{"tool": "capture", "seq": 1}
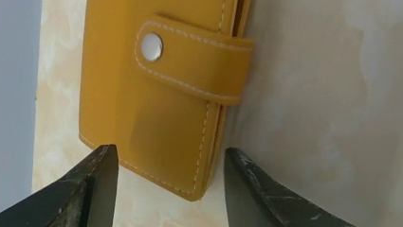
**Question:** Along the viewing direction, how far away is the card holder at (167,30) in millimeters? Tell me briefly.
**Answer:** 136mm from the camera.

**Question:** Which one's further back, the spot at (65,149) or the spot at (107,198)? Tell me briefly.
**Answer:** That would be the spot at (65,149).

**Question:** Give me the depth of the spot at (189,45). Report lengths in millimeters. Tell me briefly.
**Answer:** The camera is 132mm from the spot at (189,45).

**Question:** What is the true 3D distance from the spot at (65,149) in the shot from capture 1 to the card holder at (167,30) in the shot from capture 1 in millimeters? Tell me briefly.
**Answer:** The distance is about 118mm.

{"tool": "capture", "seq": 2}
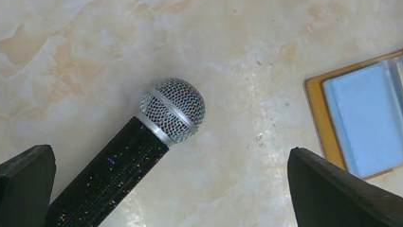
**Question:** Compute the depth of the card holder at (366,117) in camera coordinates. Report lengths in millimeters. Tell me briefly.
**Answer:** Estimated at 383mm.

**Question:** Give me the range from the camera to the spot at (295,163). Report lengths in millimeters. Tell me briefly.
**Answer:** Its depth is about 144mm.

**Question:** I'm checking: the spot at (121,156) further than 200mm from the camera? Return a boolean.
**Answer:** True

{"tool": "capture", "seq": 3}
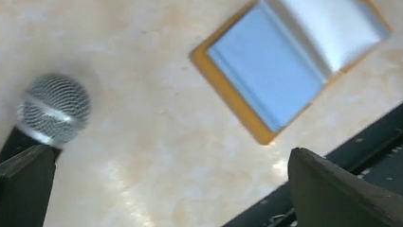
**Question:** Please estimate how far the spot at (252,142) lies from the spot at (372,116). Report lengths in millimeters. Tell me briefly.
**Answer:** Close to 123mm.

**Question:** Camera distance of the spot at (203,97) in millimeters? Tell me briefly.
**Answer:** Maybe 349mm.

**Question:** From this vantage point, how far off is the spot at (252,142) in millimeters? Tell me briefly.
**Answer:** It's about 364mm away.

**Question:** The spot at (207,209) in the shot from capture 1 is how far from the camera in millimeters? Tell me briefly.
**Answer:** I'd say 164mm.

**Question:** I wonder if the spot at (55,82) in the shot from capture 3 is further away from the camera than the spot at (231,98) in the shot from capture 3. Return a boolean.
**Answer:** False

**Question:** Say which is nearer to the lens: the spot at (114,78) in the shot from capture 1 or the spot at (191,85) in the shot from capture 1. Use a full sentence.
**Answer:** Pretty sure it's the spot at (191,85) in the shot from capture 1.

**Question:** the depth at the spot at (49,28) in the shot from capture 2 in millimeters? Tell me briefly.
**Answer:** I'd estimate 326mm.

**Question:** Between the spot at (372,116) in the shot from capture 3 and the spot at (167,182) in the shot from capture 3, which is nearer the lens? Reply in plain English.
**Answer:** The spot at (167,182) in the shot from capture 3, by the look of it.

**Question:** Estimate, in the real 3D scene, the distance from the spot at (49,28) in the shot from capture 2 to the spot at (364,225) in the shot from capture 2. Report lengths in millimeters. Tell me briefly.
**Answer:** Roughly 299mm.

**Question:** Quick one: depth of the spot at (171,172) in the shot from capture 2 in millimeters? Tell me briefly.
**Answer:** It's about 352mm away.

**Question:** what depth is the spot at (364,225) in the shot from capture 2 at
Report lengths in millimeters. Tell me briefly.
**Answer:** I'd say 93mm.

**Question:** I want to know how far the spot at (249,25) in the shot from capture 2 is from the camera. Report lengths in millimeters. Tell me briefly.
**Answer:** 367mm.

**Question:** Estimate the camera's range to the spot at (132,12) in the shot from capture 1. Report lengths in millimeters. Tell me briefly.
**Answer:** Approximately 148mm.

